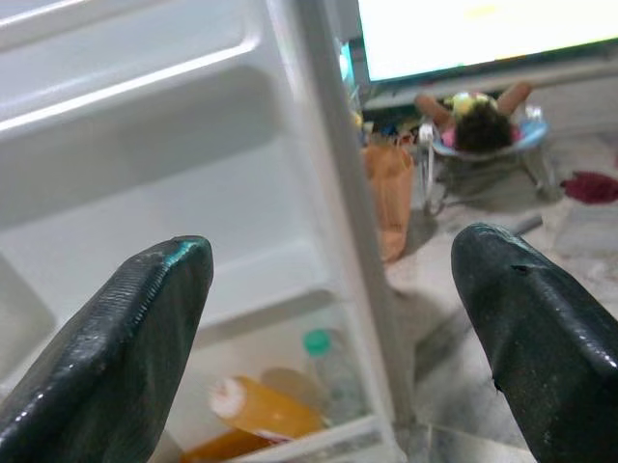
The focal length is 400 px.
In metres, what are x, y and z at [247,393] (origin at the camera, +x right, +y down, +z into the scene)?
(-0.070, 0.177, 0.425)

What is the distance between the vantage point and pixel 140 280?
0.228ft

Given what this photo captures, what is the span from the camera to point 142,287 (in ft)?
0.22

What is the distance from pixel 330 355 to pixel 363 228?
0.17 metres

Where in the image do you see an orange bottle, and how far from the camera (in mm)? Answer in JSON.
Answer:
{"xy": [262, 411], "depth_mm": 432}

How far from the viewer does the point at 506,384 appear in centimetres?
8.0

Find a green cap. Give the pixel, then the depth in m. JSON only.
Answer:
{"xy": [317, 340], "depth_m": 0.446}

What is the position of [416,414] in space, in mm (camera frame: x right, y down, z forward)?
(234, 416, 882)

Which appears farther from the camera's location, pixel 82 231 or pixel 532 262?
pixel 82 231

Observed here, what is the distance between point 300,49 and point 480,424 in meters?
0.86

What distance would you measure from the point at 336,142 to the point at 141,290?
0.29m

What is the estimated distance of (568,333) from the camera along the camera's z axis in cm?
6.2

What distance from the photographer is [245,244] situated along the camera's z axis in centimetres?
39.0

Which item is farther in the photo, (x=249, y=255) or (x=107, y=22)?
(x=249, y=255)

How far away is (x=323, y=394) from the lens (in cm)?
49.7

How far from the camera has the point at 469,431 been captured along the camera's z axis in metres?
0.83

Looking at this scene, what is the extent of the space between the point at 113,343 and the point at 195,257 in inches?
1.37

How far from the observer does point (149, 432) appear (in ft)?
0.23

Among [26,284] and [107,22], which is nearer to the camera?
[107,22]
